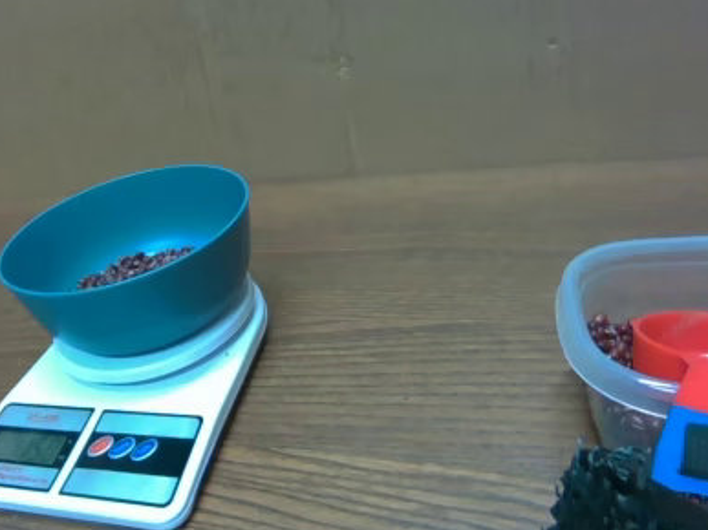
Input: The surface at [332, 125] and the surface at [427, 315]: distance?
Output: 11.1 in
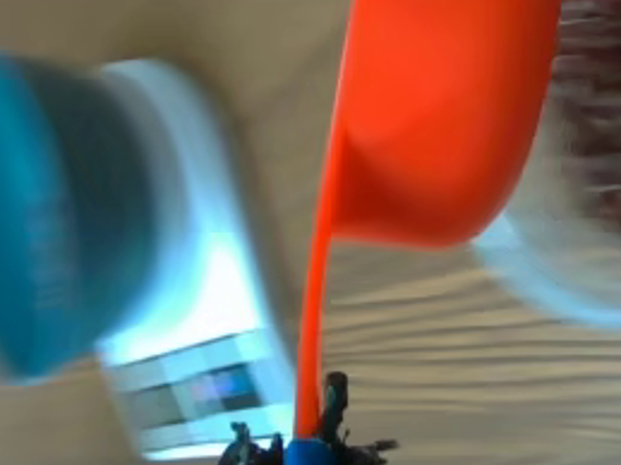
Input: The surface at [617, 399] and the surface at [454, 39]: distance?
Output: 7.6 in
